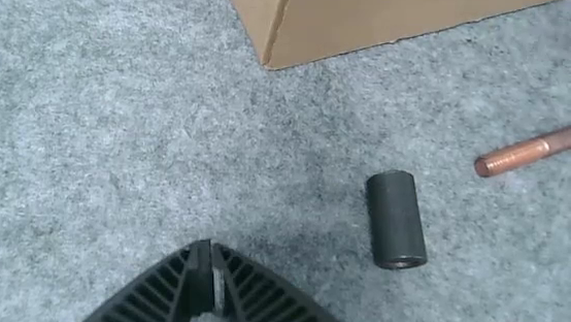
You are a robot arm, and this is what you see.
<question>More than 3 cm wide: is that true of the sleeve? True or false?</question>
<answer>False</answer>
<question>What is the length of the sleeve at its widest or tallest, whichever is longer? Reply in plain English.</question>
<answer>Maybe 3.7 cm.</answer>
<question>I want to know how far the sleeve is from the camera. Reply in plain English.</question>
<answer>Looks like 17.1 cm.</answer>
